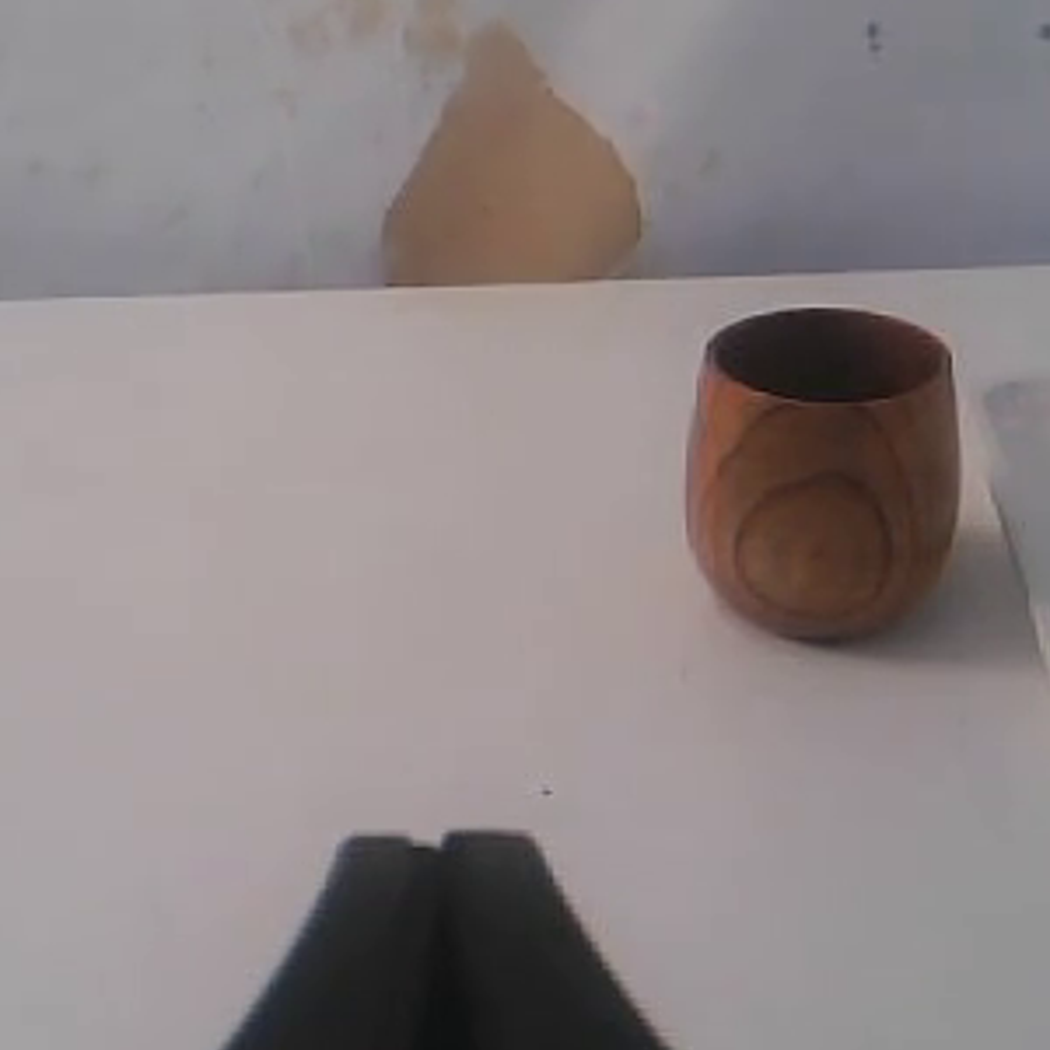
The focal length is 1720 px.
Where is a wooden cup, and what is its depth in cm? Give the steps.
Location: (820, 463)
Endpoints: (687, 474), (957, 474)
Size in the image = 957 - 687 = 270 px
Physical size ≈ 6.1 cm
Distance from the camera = focal length · physical size / size in the image = 1720 · 6.1 / 270 = 38.9 cm
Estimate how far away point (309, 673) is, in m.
0.412
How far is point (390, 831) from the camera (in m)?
0.357
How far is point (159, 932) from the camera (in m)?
0.333
